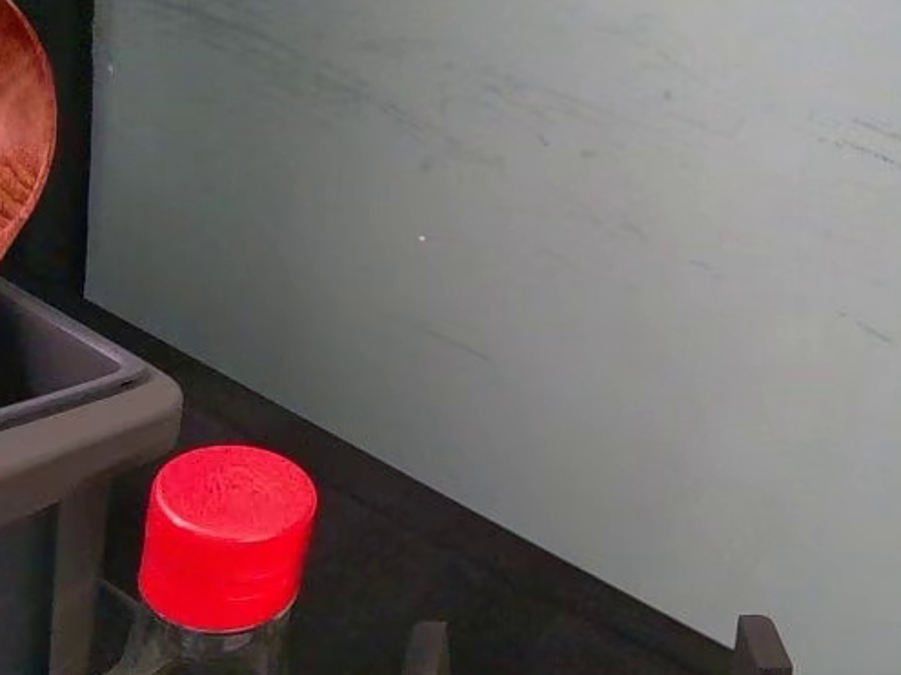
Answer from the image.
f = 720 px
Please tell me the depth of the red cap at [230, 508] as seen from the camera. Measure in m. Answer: About 0.125 meters.
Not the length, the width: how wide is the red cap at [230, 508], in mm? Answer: About 27 millimeters.
